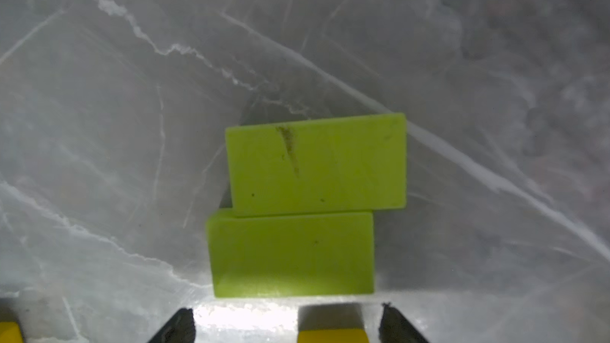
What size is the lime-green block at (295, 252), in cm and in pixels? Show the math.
Actual size ~ 5.8 cm
Edge pixels: (209, 252), (373, 252)
Size in pixels = 373 - 209 = 164 px
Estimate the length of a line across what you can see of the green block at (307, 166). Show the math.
Actual size ~ 5.9 cm
Edge pixels: (230, 172), (406, 160)
Size in pixels = sqrt((406 - 230)**2 + (172 - 160)**2) = 176 px
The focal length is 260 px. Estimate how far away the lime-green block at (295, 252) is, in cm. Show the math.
Distance from the camera = focal length * actual size / size in pixels = 260 * 5.8 / 164 = 9.2 cm
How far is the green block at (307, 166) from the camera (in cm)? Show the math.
Distance from the camera = focal length * actual size / size in pixels = 260 * 5.9 / 176 = 8.7 cm
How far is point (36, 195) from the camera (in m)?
0.113
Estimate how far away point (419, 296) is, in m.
0.108
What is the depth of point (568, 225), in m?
0.099
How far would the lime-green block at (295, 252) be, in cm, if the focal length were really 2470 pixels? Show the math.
Distance from the camera = focal length * actual size / size in pixels = 2470 * 5.8 / 164 = 87.4 cm
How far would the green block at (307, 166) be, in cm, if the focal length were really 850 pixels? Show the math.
Distance from the camera = focal length * actual size / size in pixels = 850 * 5.9 / 176 = 28.5 cm
